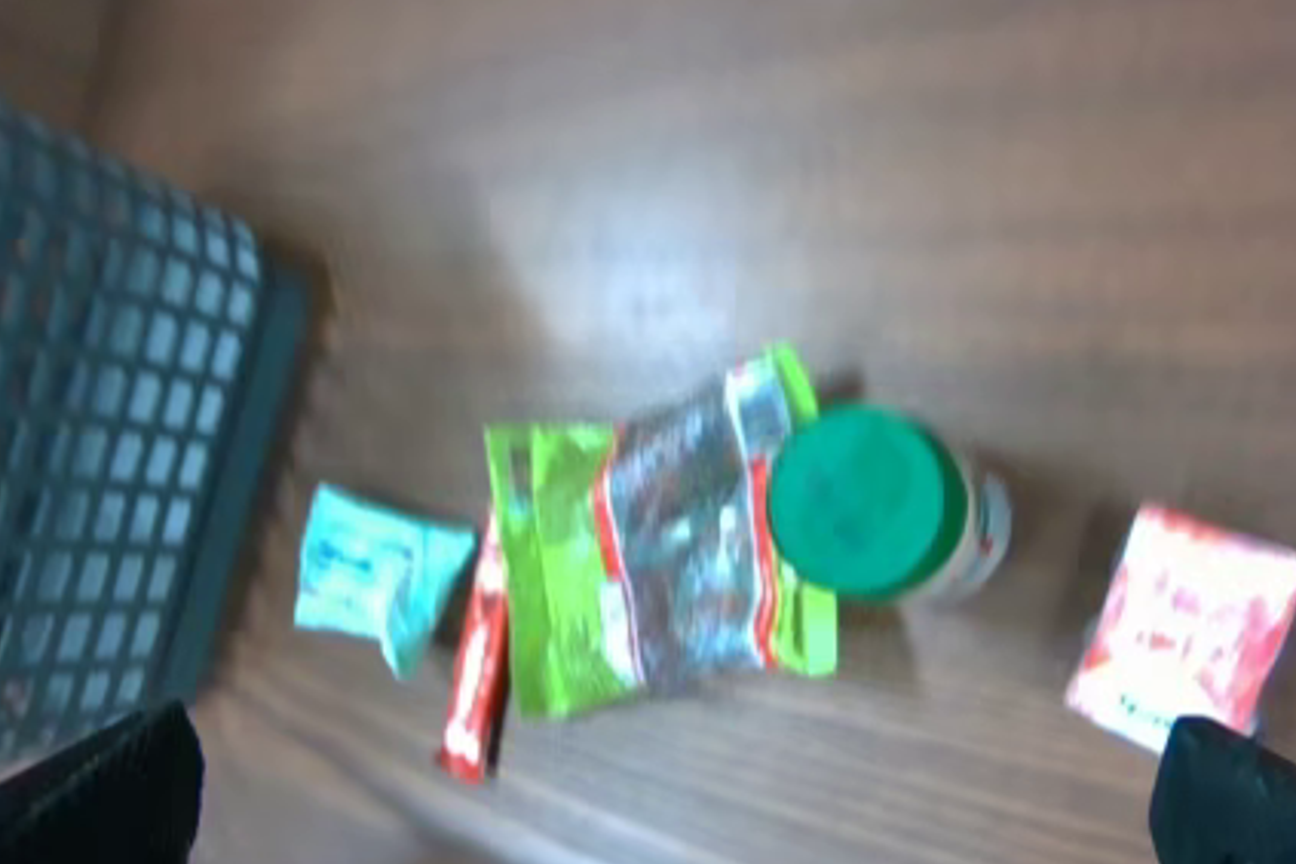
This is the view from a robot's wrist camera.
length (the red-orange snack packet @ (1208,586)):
0.074 metres
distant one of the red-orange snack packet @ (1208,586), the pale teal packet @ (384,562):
the pale teal packet
